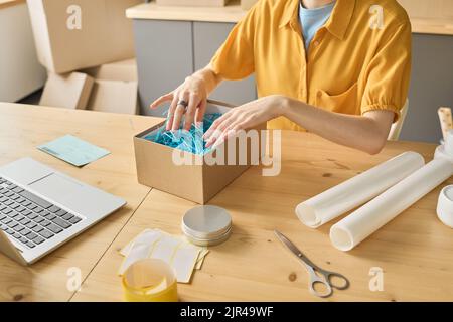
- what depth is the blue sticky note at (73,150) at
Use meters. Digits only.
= 1.83
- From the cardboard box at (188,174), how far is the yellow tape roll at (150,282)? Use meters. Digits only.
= 0.30
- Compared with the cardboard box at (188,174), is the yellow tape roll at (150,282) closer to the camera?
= yes
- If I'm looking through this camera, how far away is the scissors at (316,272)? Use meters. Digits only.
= 1.39
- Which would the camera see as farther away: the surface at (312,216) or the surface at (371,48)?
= surface at (371,48)
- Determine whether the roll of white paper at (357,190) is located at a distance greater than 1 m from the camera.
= yes
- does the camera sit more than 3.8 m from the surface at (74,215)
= no
